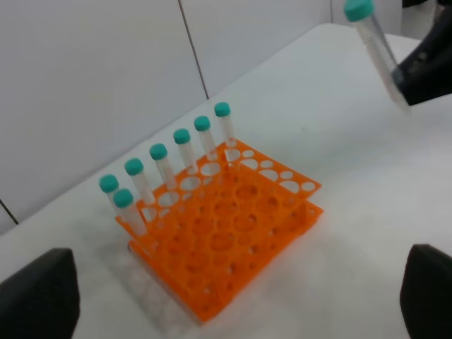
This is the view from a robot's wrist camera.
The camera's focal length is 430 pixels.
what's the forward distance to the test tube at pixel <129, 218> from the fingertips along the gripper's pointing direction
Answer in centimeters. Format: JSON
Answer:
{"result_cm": 25.1}
